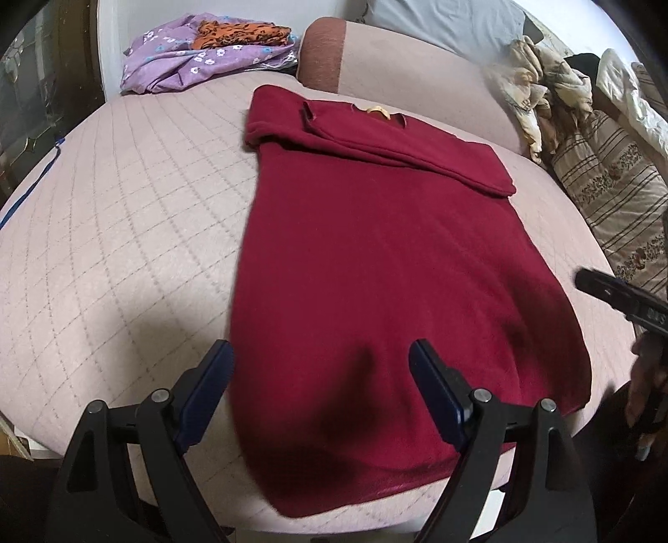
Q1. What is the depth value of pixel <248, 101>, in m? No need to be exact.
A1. It's about 0.37 meters away.

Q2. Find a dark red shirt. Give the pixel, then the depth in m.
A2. <375, 259>, 0.18 meters

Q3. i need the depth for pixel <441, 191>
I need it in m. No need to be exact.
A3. I'd estimate 0.26 meters.

